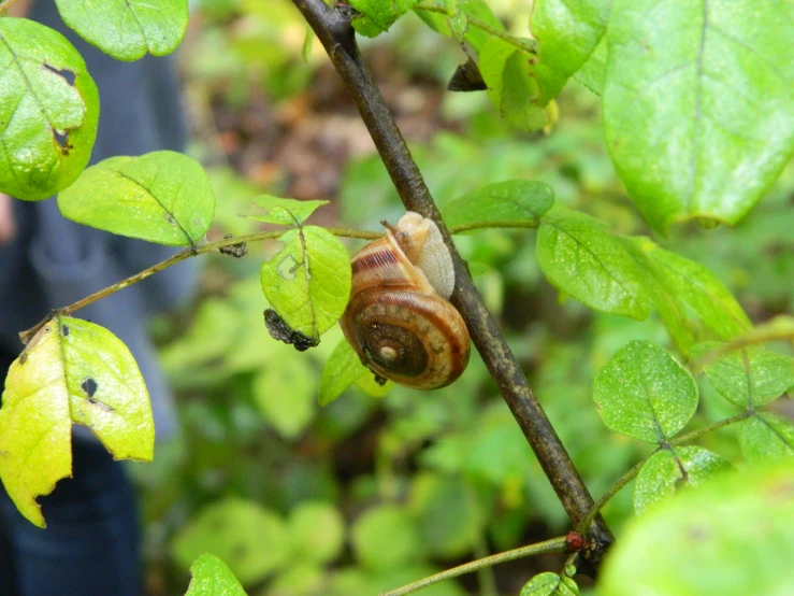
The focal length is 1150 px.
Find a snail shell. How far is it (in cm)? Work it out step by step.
Location: (407, 307)
Edge pixels: (401, 218), (420, 388)
Apparent span = sqrt((420 - 401)^2 + (388 - 218)^2) = 171 px
Real span ≈ 3.5 cm
Distance from the camera = focal length * real span / apparent span = 1150 * 3.5 / 171 = 23.5 cm
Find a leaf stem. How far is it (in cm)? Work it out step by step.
Location: (177, 259)
Edge pixels: (19, 334), (380, 233)
Apparent span = sqrt((380 - 19)^2 + (334 - 233)^2) = 375 px
Real span ≈ 6.1 cm
Distance from the camera = focal length * real span / apparent span = 1150 * 6.1 / 375 = 18.7 cm
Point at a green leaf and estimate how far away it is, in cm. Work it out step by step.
Location: (144, 198)
Edge pixels: (58, 195), (214, 201)
Apparent span = sqrt((214 - 58)^2 + (201 - 195)^2) = 156 px
Real span ≈ 2.6 cm
Distance from the camera = focal length * real span / apparent span = 1150 * 2.6 / 156 = 19.2 cm
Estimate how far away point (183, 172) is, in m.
0.198
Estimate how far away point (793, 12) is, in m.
0.147
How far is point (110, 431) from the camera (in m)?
0.177
